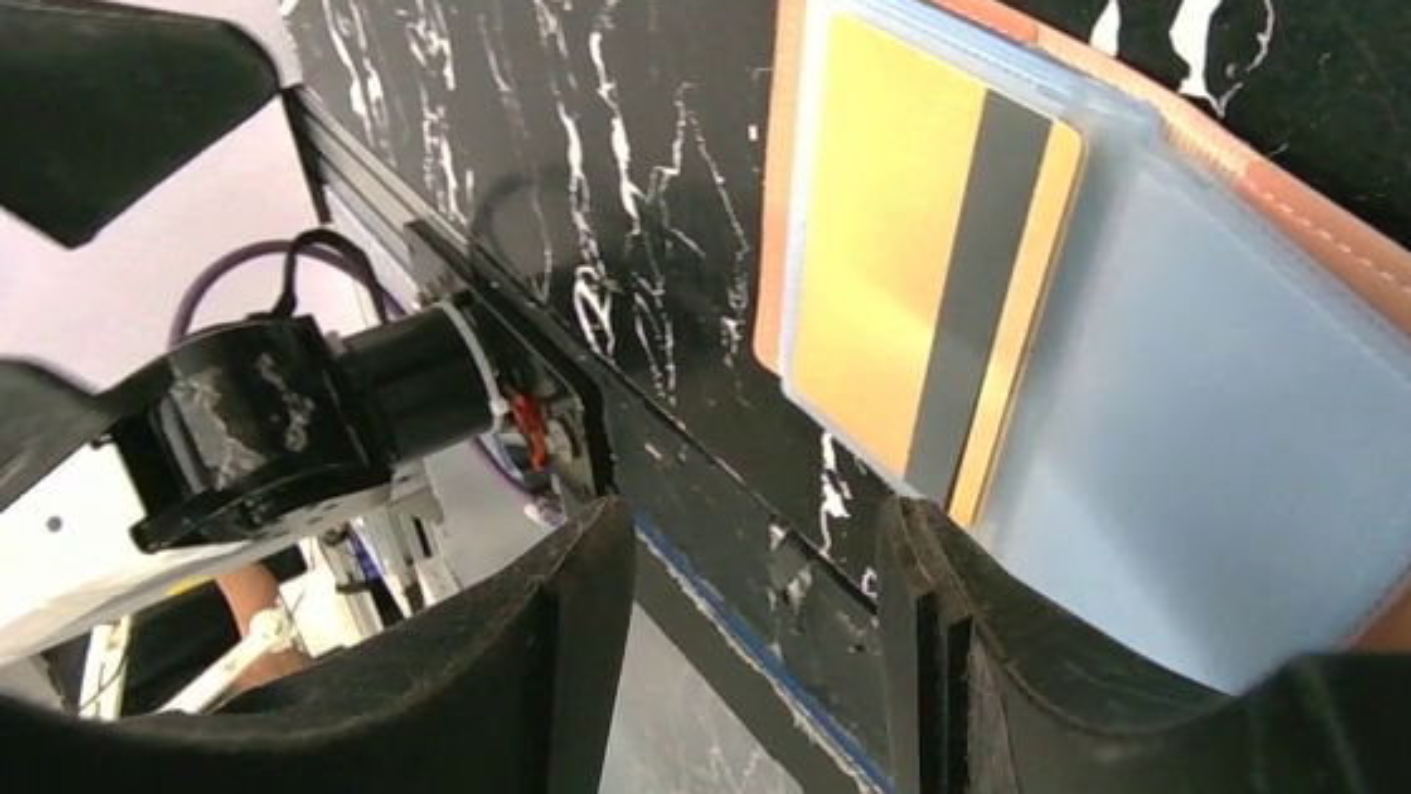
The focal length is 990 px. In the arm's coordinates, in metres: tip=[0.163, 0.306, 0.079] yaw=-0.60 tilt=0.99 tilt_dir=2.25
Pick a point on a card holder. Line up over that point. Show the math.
Card holder: at (1392, 462)
Going straight down, the gripper lands at: (995, 402)
Gap right in the picture ≈ 0.064 m
Gap up in the picture ≈ 0.033 m, ignoring height (the point only appears below the landing spot because of the viewpoint)
Picture right, in the arm's axes = (cos(yaw), sin(yaw)) = (cos(-0.60), sin(-0.60)) = (0.825, -0.565)
Picture up, in the arm's axes = (-sin(yaw), cos(yaw)) = (0.565, 0.825)
Move = gap right × picture right + gap up × picture up = 0.064 × (0.825, -0.565) + 0.033 × (0.565, 0.825) = (0.071, -0.009) m
Target = tip + move = (0.163, 0.306) + (0.071, -0.009) = (0.234, 0.297) m
Distance to move = √(0.071² + (-0.009)²) = 0.072 m
Lined up already (within 0.02 m)? 0.072 ≥ 0.02, so no
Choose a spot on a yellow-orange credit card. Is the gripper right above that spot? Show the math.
Yellow-orange credit card: at (943, 180)
Going straight down, the gripper lands at: (995, 402)
Gap right in the picture ≈ -0.018 m
Gap up in the picture ≈ 0.035 m
Picture right, in the arm's axes = (cos(yaw), sin(yaw)) = (cos(-0.60), sin(-0.60)) = (0.825, -0.565)
Picture up, in the arm's axes = (-sin(yaw), cos(yaw)) = (0.565, 0.825)
Move = gap right × picture right + gap up × picture up = -0.018 × (0.825, -0.565) + 0.035 × (0.565, 0.825) = (0.005, 0.039) m
Target = tip + move = (0.163, 0.306) + (0.005, 0.039) = (0.168, 0.345) m
Distance to move = √(0.005² + 0.039²) = 0.039 m
Lined up (within 0.02 m)? 0.039 ≥ 0.02, so no
